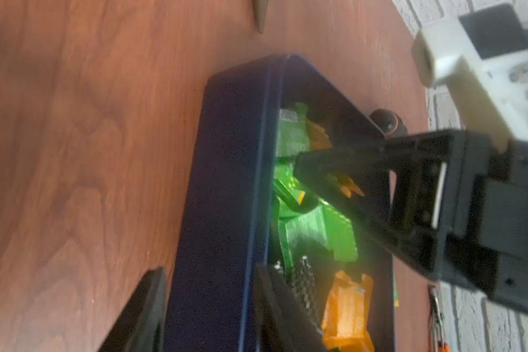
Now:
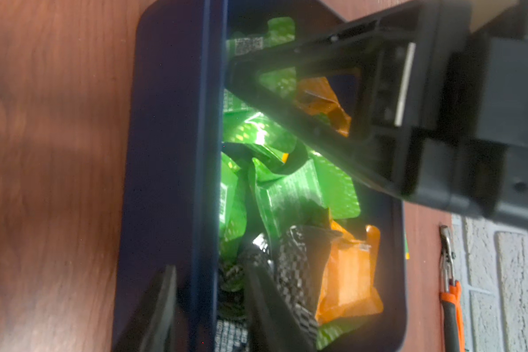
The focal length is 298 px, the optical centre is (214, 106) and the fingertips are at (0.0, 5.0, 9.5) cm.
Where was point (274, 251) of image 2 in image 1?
[288, 276]
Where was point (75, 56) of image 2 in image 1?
[163, 103]
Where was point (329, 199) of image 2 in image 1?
[333, 243]
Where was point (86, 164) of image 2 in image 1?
[164, 179]
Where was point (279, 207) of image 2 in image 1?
[294, 240]
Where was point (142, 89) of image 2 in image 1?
[205, 130]
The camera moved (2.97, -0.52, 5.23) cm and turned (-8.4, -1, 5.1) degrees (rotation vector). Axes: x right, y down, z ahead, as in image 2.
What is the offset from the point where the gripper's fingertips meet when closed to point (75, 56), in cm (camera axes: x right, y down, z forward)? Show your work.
In image 1: (163, 103)
Lens distortion: small
Without the rotation = (163, 103) rotated by (8.4, 1, -5.1) degrees = (166, 63)
Parallax in x = 166 − 75 = 91 px
Pixels from centre = 166 − 214 = -48 px
Depth = (focal length × move right − pixels from centre × move ahead) ÷ parallax = (298 × 2.97 − (-48) × 5.23) ÷ 91 = (885.06 − (-251.04)) ÷ 91 = 1136.1 ÷ 91 = 12.5 cm
Right of the camera = (x − centre x) × depth ÷ focal length = (75 − 214) × 12.5 ÷ 298 = -5.8 cm
Down from the camera = (y − centre y) × depth ÷ focal length = (56 − 106) × 12.5 ÷ 298 = -2.1 cm
Offset = (right, down, depth) − fingertips = (-5.8, -2.1, 12.5) − (0.0, 5.0, 9.5) = (-5.8, -7.1, 3.0) cm
Would the fingertips close on that exact spot? no
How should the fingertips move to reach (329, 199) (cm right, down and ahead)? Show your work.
In image 1: (333, 243)
Lens distortion: small, but non-square pixels can throw off triangulation
Depth ≈ 19.9 cm
Right of the camera ≈ 7.7 cm
Down from the camera ≈ 5.8 cm
Offset = (right, down, depth) − fingertips = (7.7, 5.8, 19.9) − (0.0, 5.0, 9.5) = (7.7, 0.8, 10.4) cm
Would the fingertips close on that exact spot? no
